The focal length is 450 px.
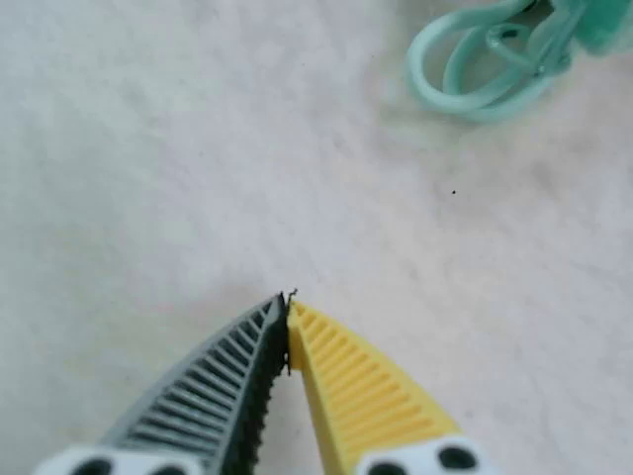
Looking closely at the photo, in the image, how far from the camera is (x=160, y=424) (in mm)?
84

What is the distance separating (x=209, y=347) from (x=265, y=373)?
15 mm

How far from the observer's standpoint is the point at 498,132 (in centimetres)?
14.5

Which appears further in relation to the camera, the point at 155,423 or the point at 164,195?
the point at 164,195

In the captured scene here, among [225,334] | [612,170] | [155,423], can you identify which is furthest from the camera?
[612,170]

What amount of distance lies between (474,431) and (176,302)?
0.103 meters

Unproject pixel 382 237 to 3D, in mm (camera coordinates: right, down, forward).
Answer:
(21, 0, 145)

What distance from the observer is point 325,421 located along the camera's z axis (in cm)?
9.0

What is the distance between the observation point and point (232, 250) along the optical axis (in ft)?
0.501

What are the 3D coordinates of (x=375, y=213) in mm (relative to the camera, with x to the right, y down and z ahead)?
(19, -8, 147)

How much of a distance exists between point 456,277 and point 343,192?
1.79 inches

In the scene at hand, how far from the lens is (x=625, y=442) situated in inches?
4.90

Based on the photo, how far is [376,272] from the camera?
144mm

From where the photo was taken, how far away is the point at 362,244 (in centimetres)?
14.6

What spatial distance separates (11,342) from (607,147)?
0.211m

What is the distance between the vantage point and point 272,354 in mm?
111

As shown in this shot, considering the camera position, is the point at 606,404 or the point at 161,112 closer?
the point at 606,404

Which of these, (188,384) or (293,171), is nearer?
(188,384)

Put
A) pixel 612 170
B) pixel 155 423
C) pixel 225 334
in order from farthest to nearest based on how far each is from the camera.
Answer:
pixel 612 170 → pixel 225 334 → pixel 155 423

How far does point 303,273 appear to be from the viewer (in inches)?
5.81

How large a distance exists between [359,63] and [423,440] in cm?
12.3

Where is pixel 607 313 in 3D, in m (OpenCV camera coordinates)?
(0.085, 0.022, 0.131)

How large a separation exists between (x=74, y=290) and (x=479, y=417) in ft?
0.463
